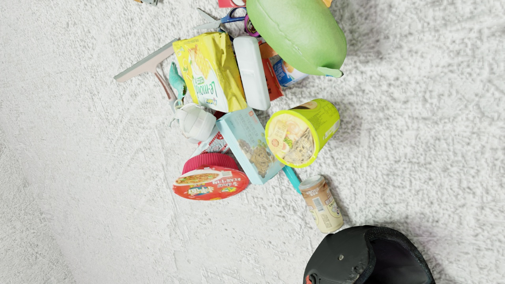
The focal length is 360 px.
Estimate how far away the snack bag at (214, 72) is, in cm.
77.6
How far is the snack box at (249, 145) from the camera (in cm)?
80.0
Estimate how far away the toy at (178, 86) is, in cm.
90.1
